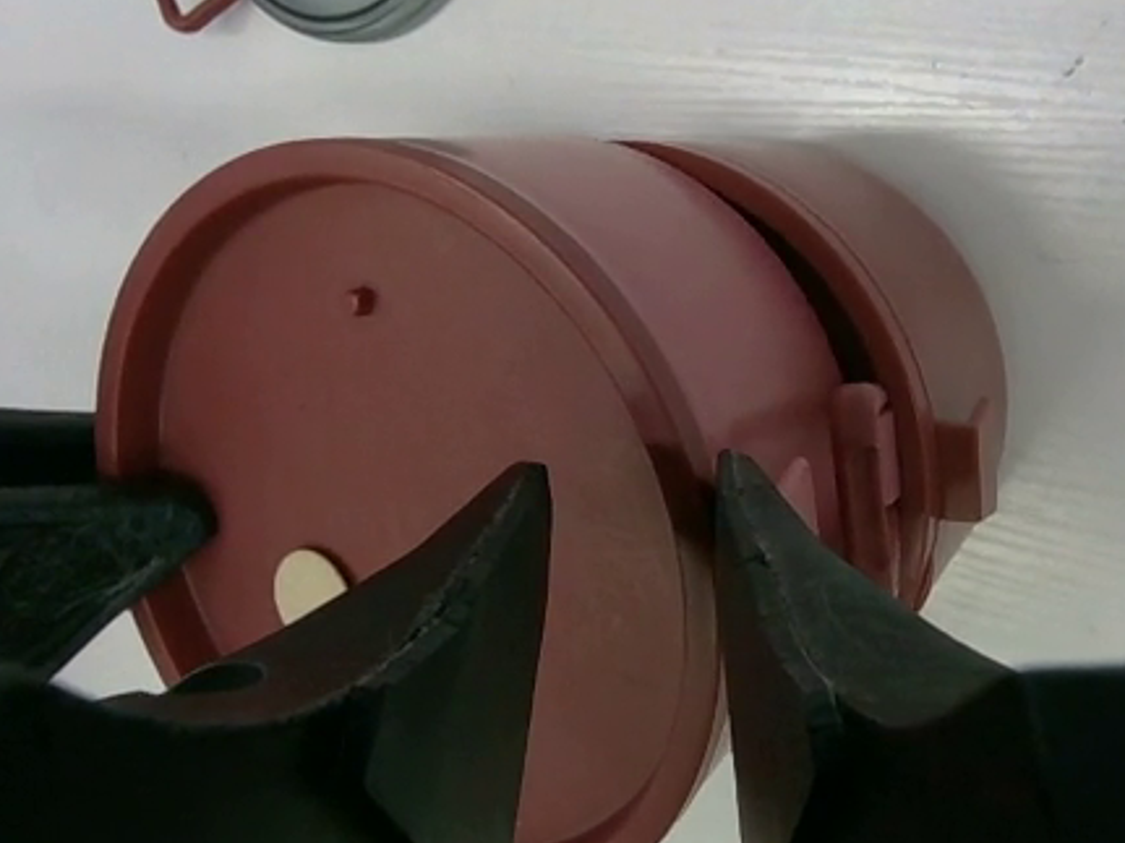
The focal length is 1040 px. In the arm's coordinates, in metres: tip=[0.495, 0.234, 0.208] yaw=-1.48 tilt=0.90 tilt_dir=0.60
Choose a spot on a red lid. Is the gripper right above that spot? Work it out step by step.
Red lid: pixel (327, 319)
Where the gripper would land: (651, 472)
Offset right in the image ≈ -0.074 m
Offset up in the image ≈ 0.020 m
Image right, in the arm's axes = (cos(yaw), sin(yaw)) = (cos(-1.48), sin(-1.48)) = (0.091, -0.996)
Image up, in the arm's axes = (-sin(yaw), cos(yaw)) = (0.996, 0.091)
Move = offset right × image right + offset up × image up = -0.074 × (0.091, -0.996) + 0.020 × (0.996, 0.091) = (0.013, 0.076) m
Target = tip + move = (0.495, 0.234) + (0.013, 0.076) = (0.508, 0.310) m
Distance to move = √(0.013² + 0.076²) = 0.077 m
Lined up (within 0.02 m)? 0.077 ≥ 0.02, so no
